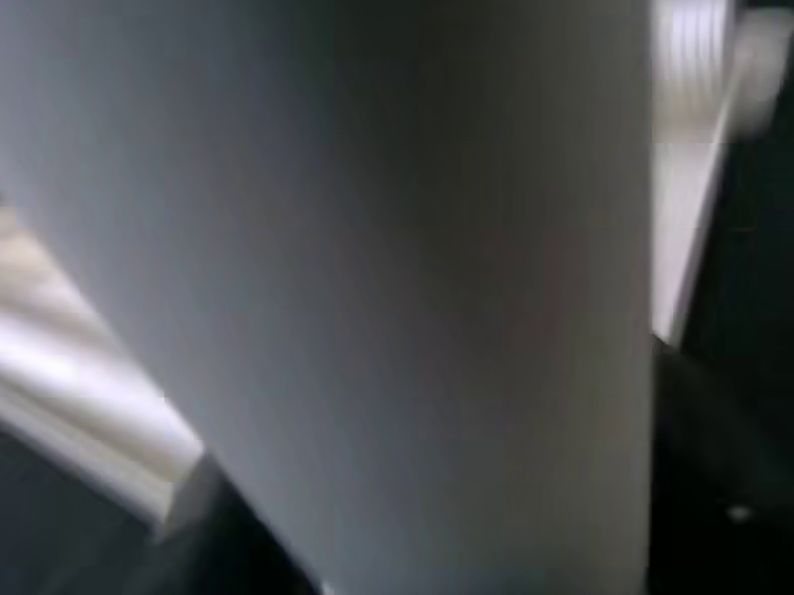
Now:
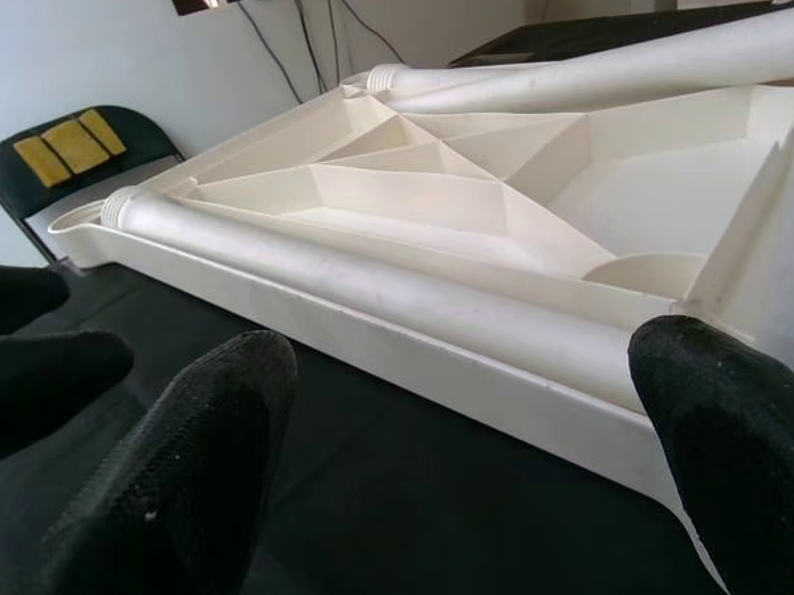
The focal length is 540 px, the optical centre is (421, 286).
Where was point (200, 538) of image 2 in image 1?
on the gripper
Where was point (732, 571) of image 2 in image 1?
on the gripper
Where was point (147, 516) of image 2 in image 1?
on the gripper
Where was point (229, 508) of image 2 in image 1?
on the gripper
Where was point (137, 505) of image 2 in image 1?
on the gripper
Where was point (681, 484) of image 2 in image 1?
on the gripper
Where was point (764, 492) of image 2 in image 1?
on the gripper
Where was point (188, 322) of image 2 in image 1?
out of view
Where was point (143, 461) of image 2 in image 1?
on the gripper
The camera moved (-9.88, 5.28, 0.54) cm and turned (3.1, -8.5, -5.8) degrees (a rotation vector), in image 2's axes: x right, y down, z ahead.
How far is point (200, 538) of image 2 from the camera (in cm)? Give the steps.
In image 1: it moves with the camera, so can't triangulate
Depth by eye ≈ 6.4 cm
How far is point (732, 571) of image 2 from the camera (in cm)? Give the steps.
In image 1: it moves with the camera, so can't triangulate
Depth by eye ≈ 7.2 cm
